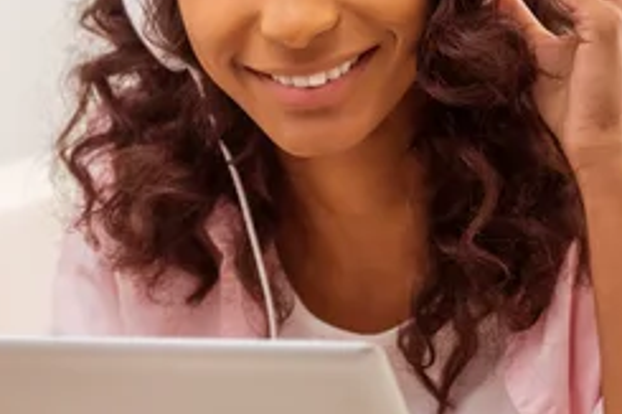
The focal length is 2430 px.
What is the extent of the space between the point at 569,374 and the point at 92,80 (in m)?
0.36

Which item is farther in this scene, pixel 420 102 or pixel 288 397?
pixel 420 102

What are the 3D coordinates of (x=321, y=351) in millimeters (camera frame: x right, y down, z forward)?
(4, 61, 1028)

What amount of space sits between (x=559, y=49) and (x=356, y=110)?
0.11 metres

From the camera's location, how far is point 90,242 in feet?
4.94

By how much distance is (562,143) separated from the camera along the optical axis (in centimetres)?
130

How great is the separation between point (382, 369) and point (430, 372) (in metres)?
0.39

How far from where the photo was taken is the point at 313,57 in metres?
1.29

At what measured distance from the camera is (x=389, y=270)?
4.75ft

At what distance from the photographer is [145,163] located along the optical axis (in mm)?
1489

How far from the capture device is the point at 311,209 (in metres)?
1.47

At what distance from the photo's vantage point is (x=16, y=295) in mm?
1678

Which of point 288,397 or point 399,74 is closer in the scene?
point 288,397

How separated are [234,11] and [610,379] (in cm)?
28

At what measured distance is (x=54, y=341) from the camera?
1.06 m

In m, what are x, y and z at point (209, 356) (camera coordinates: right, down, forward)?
(-0.04, 0.06, 1.05)

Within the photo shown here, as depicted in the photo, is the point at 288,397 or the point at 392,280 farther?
the point at 392,280

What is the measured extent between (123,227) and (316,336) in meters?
0.14

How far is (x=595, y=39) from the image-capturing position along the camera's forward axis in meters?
1.26

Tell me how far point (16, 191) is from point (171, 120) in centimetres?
25

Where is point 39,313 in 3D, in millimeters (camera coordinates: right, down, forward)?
(-189, 74, 1713)
